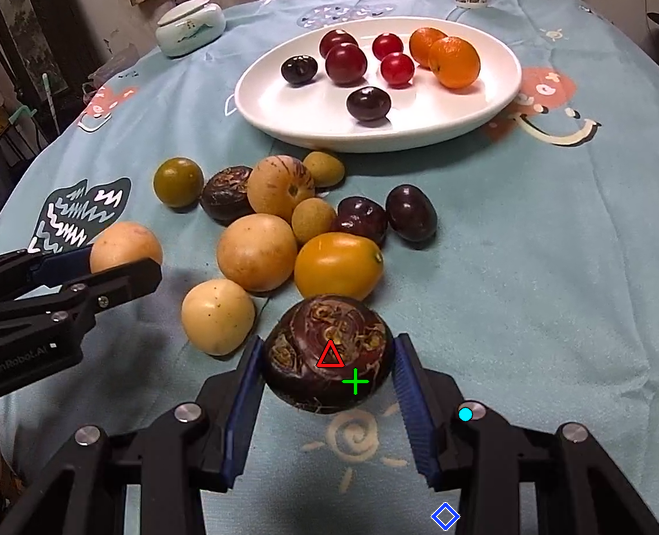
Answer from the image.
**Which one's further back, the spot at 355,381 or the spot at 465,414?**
the spot at 355,381

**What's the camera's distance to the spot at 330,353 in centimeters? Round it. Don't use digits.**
eleven centimetres

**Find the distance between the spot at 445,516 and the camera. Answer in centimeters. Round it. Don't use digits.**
eleven centimetres

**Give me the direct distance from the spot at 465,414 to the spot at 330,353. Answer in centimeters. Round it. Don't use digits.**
five centimetres

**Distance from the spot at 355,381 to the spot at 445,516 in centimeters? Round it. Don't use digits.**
eight centimetres

